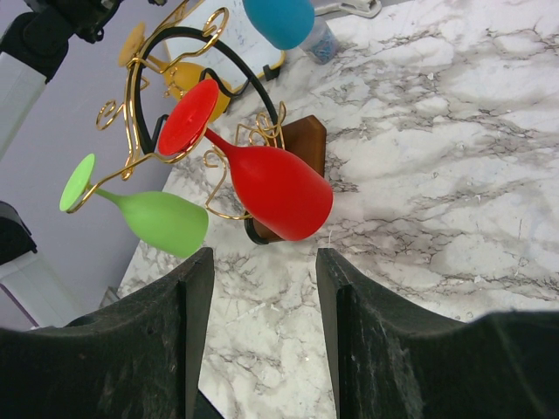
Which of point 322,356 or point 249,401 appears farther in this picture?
point 249,401

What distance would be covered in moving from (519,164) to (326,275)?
34.4 cm

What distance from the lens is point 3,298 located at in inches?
28.36

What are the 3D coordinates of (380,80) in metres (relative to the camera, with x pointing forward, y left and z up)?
(0.524, -0.152, 0.200)

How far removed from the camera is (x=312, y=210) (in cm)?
35.2

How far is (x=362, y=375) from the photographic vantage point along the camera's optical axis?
0.08 meters

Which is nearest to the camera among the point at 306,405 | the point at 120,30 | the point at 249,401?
the point at 306,405

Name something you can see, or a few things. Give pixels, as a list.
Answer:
- green wine glass [162,219]
- red wine glass [279,193]
- wine glass rack [134,105]

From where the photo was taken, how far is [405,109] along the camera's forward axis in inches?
18.75

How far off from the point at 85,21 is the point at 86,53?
1.180 ft

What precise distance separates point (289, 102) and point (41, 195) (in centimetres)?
55.9

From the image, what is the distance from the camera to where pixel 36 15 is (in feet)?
1.29

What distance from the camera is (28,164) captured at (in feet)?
2.29

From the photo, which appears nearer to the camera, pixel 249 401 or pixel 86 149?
pixel 249 401

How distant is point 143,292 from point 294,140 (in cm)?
50.9

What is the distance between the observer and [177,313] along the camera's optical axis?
0.09 meters

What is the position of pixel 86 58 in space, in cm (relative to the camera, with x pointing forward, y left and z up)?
(72.5, 41.6, 32.5)

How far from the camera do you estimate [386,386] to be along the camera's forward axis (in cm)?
6.4
